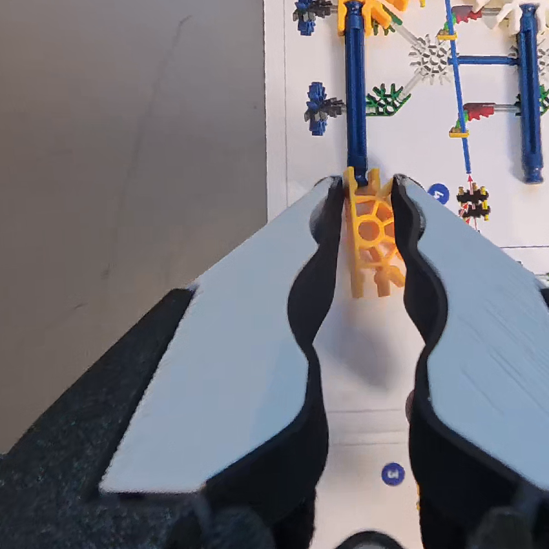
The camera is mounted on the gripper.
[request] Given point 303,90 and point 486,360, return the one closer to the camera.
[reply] point 486,360
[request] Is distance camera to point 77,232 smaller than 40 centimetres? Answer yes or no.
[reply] yes
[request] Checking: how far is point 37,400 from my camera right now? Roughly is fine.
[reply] 17 centimetres
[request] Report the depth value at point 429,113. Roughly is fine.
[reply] 15 centimetres
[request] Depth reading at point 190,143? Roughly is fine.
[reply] 16 centimetres
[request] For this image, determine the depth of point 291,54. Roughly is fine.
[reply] 16 centimetres
